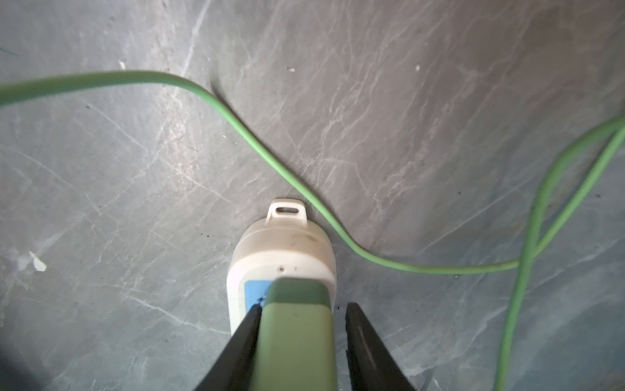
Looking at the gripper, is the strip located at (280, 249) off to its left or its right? left
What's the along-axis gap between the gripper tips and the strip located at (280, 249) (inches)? 0.4
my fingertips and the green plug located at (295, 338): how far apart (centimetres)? 2.3
